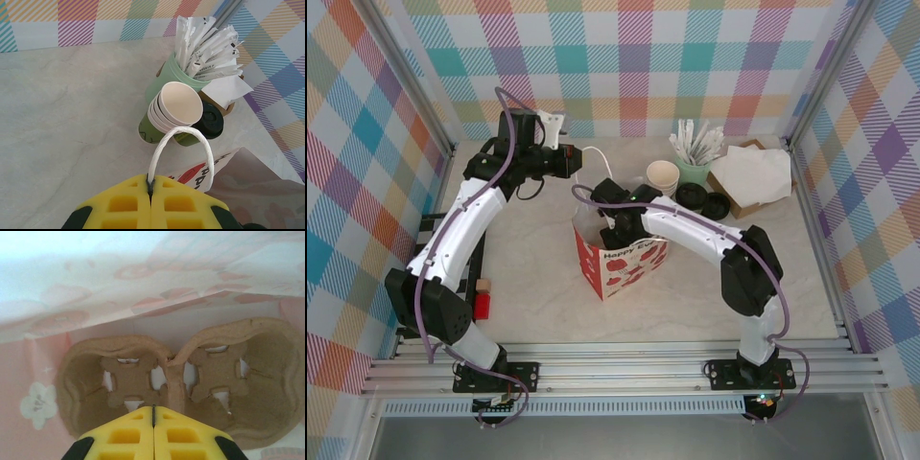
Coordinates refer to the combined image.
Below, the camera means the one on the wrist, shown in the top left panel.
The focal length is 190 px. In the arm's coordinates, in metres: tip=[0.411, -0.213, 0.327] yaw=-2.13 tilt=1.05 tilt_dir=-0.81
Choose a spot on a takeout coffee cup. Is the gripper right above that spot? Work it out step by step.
Takeout coffee cup: at (174, 102)
Spot straight below the gripper: (83, 216)
Offset right in the image ≈ 0.127 m
Offset up in the image ≈ 0.197 m
Image right, in the arm's axes = (cos(yaw), sin(yaw)) = (cos(-2.13), sin(-2.13)) = (-0.531, -0.848)
Image up, in the arm's axes = (-sin(yaw), cos(yaw)) = (0.848, -0.531)
Move = offset right · image right + offset up · image up = 0.127 · (-0.531, -0.848) + 0.197 · (0.848, -0.531) = (0.100, -0.212) m
New position = tip + move = (0.411, -0.213) + (0.100, -0.212) = (0.511, -0.425) m
Distance to move = √(0.100² + (-0.212)²) = 0.234 m
Lined up (within 0.02 m)? 0.234 ≥ 0.02, so no
